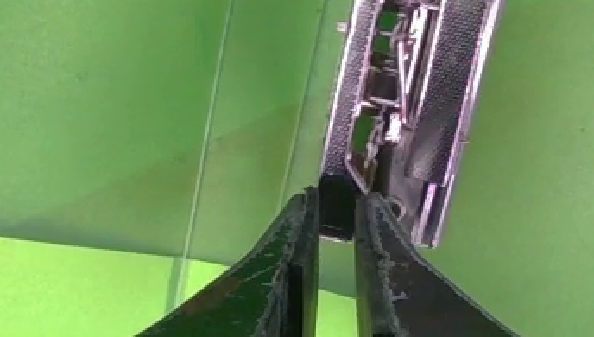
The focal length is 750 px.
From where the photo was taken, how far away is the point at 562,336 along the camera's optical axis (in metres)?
0.180

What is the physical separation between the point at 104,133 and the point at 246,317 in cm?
8.4

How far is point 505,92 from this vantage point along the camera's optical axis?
15.9 centimetres

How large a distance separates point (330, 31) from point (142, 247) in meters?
0.064

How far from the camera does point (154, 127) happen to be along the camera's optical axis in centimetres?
16.0

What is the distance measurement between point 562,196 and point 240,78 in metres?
0.077

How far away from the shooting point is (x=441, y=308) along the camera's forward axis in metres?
0.089

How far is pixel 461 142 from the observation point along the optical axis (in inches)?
6.23

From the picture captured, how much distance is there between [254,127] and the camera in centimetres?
16.1

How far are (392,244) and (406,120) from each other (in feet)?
0.156

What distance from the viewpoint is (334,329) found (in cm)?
17.9

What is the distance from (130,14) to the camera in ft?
0.499

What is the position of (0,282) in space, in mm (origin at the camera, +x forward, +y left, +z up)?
(172, 65, -25)

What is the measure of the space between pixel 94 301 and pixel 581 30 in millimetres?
123

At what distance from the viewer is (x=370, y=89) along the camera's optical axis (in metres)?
0.154

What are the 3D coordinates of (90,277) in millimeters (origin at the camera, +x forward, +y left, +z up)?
(172, 45, -24)

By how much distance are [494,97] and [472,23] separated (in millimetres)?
19

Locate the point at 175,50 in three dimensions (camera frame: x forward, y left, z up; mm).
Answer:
(155, 25, 24)
